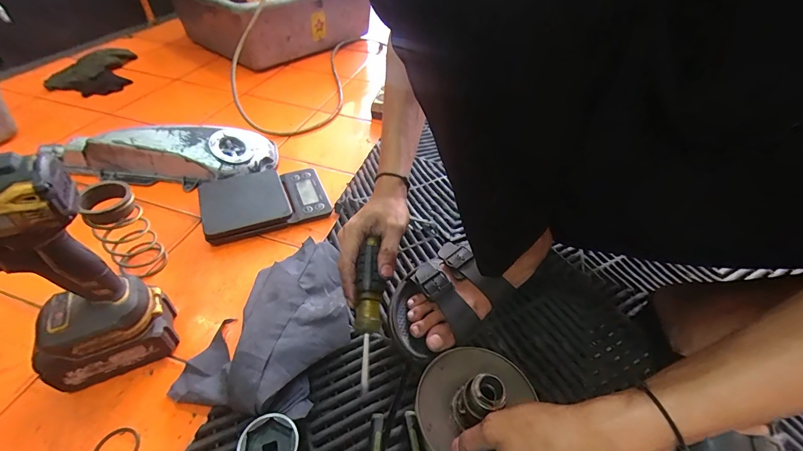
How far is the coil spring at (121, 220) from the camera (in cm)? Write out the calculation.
Endpoints: (94, 183), (149, 277)
True size ≈ 14.1 cm
Apparent size = √((149 − 94)² + (277 − 183)²) = 109 px
Focal length ≈ 360 px
Depth = focal length × true size ÷ apparent size = 360 × 14.1 ÷ 109 = 46.6 cm
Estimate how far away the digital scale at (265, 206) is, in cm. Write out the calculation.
Endpoints: (201, 217), (322, 185)
True size ≈ 21.1 cm
Apparent size = √((322 − 201)² + (217 − 185)²) = 125 px
Depth = focal length × true size ÷ apparent size = 360 × 21.1 ÷ 125 = 60.8 cm
